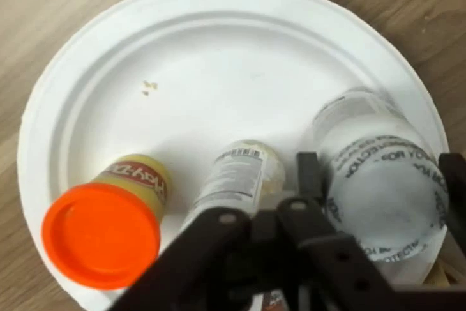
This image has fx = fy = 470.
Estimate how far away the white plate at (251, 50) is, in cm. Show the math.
Actual span ≈ 19.6 cm
Edges: (21, 201), (376, 32)
Apparent span = sqrt((376 - 21)^2 + (201 - 32)^2) = 393 px
Depth = focal length * actual span / apparent span = 470 * 19.6 / 393 = 23.4 cm
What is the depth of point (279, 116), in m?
0.244
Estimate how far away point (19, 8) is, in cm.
23.2
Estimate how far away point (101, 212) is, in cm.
20.5
